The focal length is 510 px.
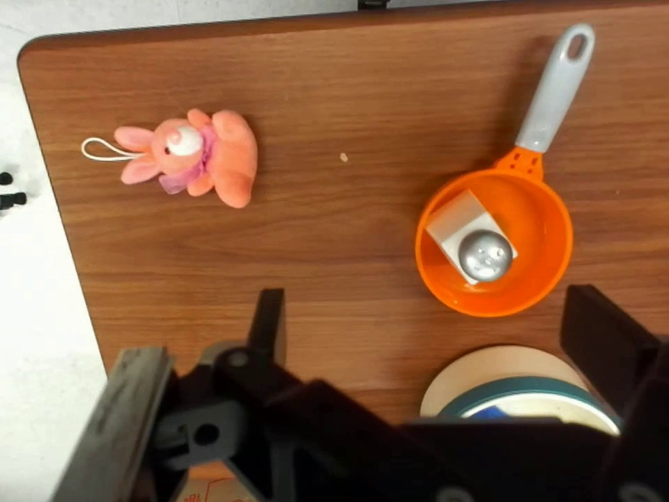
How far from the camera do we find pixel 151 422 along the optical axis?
0.094 meters

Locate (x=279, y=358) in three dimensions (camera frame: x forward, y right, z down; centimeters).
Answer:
(13.4, -1.5, 2.8)

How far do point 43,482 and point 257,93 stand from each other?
1.641 metres

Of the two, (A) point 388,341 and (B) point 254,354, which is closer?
(B) point 254,354

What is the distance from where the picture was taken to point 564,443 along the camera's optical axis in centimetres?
9.1

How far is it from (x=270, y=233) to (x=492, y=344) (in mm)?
171

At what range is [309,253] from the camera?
333 millimetres

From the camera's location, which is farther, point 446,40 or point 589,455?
point 446,40

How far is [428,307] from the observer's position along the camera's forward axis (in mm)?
347

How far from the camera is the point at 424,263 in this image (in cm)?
30.2

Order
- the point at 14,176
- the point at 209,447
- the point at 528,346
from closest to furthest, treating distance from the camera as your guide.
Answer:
the point at 209,447 → the point at 528,346 → the point at 14,176

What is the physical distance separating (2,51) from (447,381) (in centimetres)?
106.6

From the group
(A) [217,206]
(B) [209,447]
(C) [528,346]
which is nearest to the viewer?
(B) [209,447]

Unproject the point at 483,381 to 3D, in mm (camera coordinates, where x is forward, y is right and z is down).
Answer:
(324, 95, 83)

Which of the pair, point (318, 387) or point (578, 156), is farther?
point (578, 156)

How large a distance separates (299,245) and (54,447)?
1445mm

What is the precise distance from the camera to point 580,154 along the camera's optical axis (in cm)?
29.4

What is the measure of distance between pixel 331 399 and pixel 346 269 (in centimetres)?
24.5

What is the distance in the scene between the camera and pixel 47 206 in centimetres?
110.8

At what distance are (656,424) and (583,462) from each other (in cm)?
1.4

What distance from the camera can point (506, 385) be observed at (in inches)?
12.28

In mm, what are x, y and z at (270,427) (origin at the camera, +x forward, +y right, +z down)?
(94, -12, 32)

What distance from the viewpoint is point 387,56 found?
278 mm
